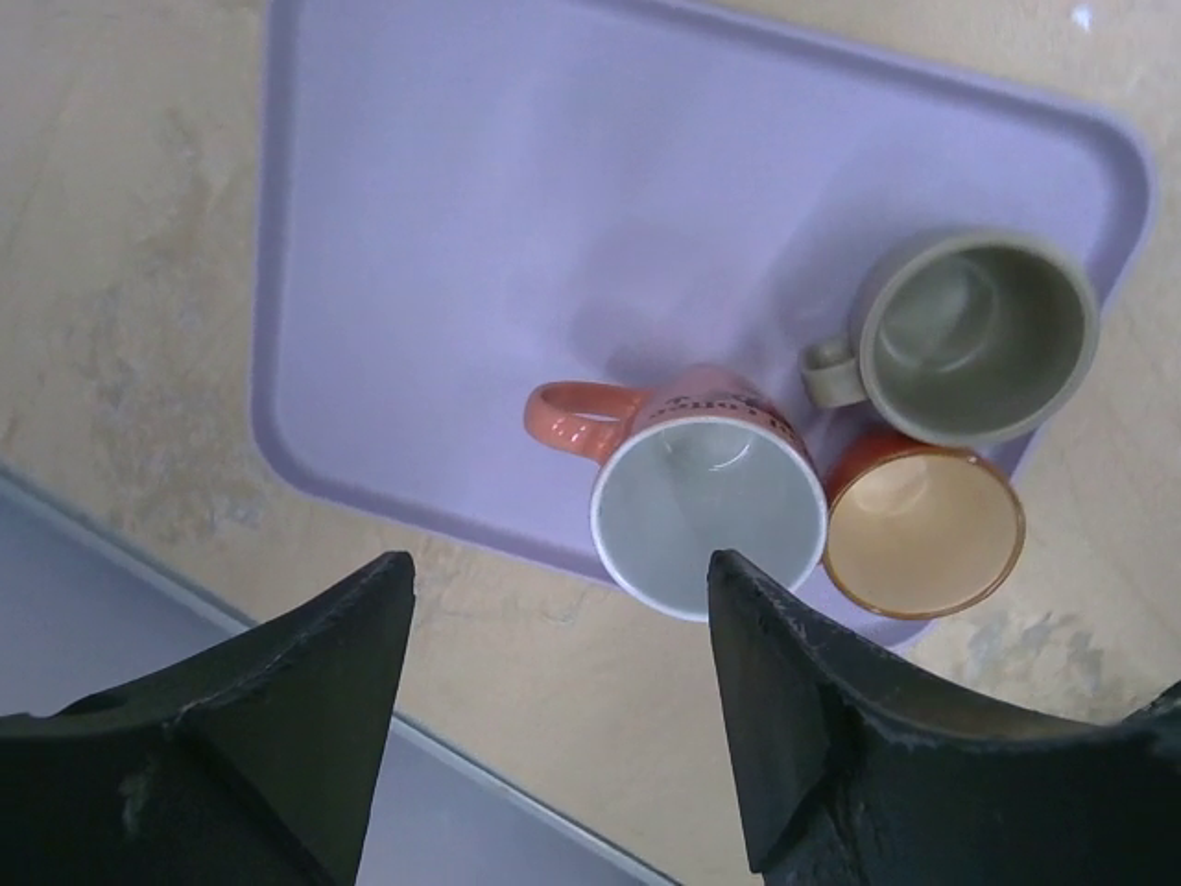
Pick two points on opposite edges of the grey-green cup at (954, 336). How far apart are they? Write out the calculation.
Physical span ≈ 6.4 cm
Edges: (920, 438), (990, 229)
Apparent span = √((990 − 920)² + (438 − 229)²) = 220 px
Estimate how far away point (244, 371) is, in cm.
31.7
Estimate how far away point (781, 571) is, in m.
0.219
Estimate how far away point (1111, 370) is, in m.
0.264
